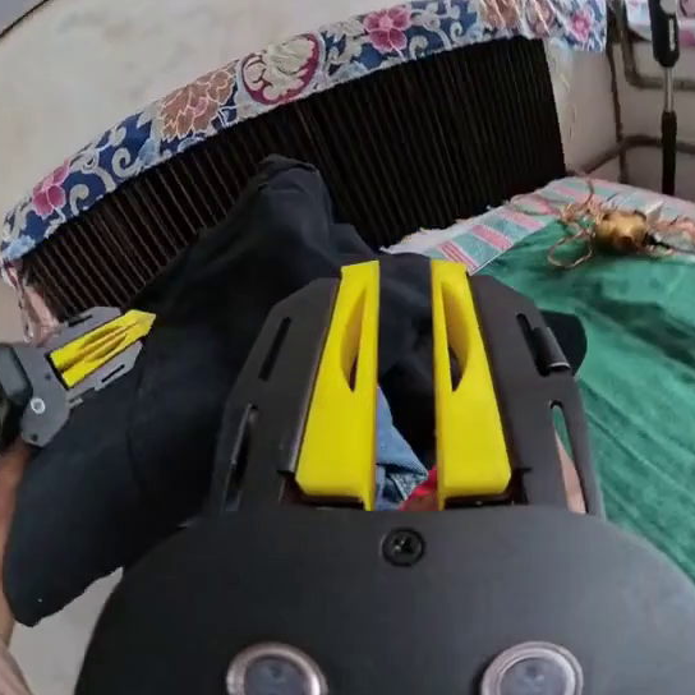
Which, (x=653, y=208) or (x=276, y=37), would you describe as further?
(x=276, y=37)

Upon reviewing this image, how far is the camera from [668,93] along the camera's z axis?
586 millimetres

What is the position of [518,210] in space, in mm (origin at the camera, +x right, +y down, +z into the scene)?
(422, -335, 776)

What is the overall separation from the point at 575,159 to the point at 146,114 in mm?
1281

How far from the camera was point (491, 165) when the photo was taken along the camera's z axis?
807mm

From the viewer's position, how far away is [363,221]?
0.794m

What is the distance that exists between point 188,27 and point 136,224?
44.8cm

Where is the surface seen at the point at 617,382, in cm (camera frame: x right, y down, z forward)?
(34.4, 6.2, 38.2)

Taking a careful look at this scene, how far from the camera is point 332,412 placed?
7.7 centimetres

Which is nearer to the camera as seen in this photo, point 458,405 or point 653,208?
point 458,405

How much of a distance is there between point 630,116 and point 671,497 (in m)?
1.516

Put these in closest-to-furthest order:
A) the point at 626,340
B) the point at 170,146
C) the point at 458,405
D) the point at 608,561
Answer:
the point at 608,561 < the point at 458,405 < the point at 626,340 < the point at 170,146

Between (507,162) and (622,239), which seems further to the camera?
(507,162)

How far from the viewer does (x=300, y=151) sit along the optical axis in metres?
0.671

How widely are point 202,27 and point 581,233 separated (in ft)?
3.075

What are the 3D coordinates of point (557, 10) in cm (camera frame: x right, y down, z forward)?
(58.7, -97.0, 61.0)

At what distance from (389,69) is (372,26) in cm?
10.5

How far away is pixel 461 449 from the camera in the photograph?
0.067 metres

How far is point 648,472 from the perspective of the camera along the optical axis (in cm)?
29.1

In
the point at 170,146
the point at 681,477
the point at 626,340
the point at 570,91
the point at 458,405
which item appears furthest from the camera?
the point at 570,91

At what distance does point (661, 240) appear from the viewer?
1.489 ft

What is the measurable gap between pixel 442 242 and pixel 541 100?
1.760 ft

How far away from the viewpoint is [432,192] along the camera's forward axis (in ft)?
2.636
